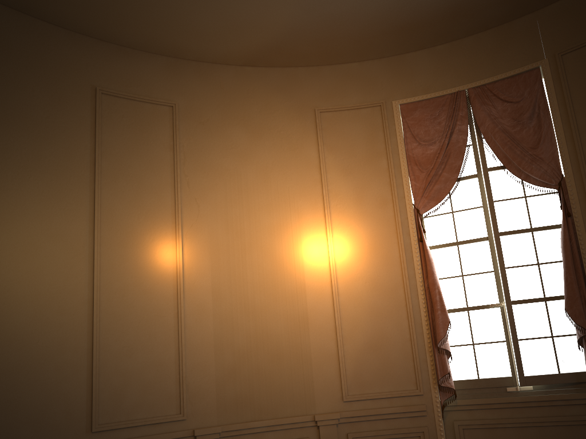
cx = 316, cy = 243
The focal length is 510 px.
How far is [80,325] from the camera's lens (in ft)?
12.6

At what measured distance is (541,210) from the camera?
454 cm

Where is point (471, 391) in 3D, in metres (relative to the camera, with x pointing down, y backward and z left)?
(1.33, -4.52, -1.38)

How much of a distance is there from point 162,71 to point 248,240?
1.79 meters

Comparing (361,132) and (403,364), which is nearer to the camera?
(403,364)

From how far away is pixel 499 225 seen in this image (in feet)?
15.1

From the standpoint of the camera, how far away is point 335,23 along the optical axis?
4.57m

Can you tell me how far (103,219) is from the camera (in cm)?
414

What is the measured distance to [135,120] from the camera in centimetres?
450

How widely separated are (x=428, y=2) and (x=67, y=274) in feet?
12.2

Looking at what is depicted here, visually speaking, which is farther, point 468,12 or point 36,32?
point 468,12

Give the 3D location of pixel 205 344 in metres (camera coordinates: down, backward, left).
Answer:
(0.86, -4.29, 0.94)

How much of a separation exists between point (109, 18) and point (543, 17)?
380 cm

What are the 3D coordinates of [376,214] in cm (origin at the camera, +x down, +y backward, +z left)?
(-27, -481, -57)

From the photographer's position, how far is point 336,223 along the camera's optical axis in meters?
4.80

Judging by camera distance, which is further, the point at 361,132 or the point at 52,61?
the point at 361,132

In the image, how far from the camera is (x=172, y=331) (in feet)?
13.8

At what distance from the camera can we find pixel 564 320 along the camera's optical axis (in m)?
4.31

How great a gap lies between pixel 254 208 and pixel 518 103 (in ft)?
8.46

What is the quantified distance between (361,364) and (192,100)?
2.92 m

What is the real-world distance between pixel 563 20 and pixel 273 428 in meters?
4.36
